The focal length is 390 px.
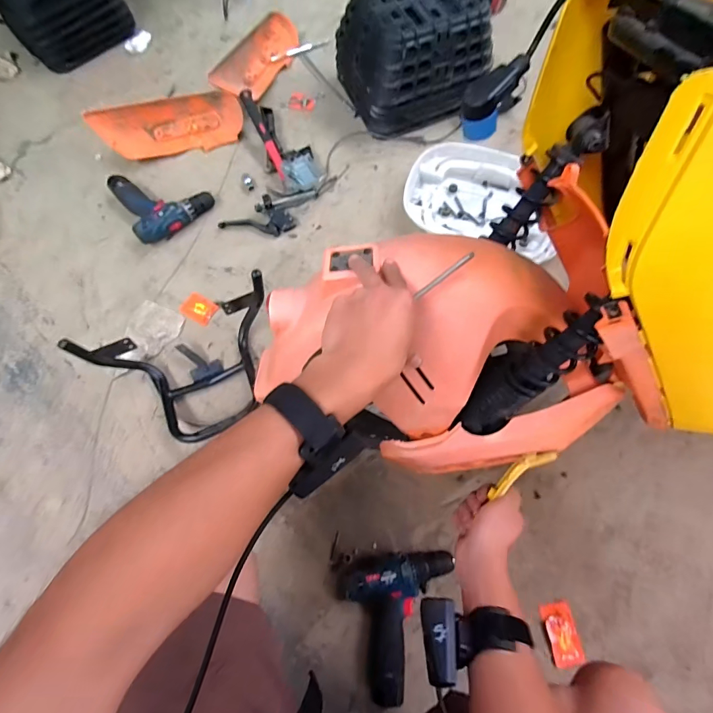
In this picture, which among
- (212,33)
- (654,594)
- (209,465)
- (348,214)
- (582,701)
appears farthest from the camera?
(212,33)

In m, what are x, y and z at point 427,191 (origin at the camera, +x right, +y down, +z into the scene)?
(0.166, -0.384, 0.915)

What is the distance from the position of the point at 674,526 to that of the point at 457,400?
588 millimetres

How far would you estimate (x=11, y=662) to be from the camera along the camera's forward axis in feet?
0.611

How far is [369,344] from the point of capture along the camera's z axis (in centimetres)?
31.5

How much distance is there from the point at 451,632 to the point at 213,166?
102.3 centimetres

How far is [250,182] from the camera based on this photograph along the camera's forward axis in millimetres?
925

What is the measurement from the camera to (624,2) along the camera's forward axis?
0.309 m

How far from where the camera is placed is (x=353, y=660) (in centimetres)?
63.0

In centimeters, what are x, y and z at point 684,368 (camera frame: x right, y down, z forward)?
(32.5, 1.2, 39.1)

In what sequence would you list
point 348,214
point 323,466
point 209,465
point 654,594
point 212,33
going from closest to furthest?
point 209,465 < point 323,466 < point 654,594 < point 348,214 < point 212,33

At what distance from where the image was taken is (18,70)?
1015 millimetres

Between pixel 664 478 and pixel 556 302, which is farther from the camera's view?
pixel 664 478

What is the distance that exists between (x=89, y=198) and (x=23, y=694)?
101.1 centimetres

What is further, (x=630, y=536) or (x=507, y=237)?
(x=630, y=536)

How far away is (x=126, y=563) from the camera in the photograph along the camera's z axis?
0.211m

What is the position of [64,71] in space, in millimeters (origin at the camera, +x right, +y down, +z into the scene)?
(-766, -749, 1035)

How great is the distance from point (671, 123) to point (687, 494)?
0.765 meters

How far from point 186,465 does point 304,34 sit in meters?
1.346

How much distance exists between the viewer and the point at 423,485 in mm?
722

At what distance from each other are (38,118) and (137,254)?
49.3 centimetres

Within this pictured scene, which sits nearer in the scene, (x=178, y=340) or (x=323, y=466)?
(x=323, y=466)

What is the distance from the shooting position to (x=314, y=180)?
915 millimetres
